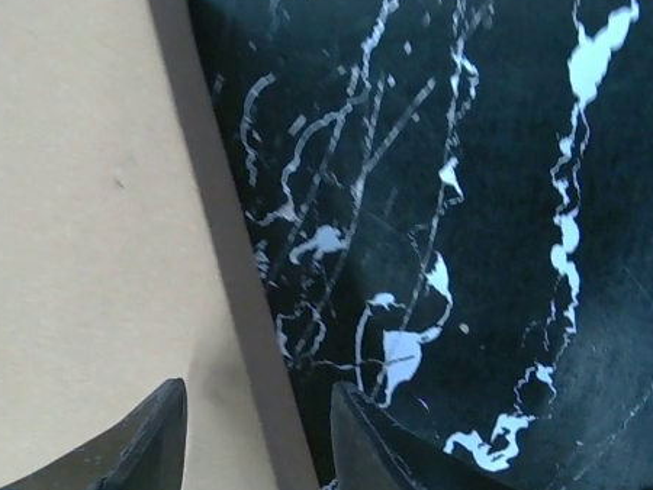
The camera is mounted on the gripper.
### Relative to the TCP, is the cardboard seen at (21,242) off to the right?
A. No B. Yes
A. No

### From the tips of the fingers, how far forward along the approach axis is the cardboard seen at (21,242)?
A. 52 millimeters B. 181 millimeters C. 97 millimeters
A. 52 millimeters

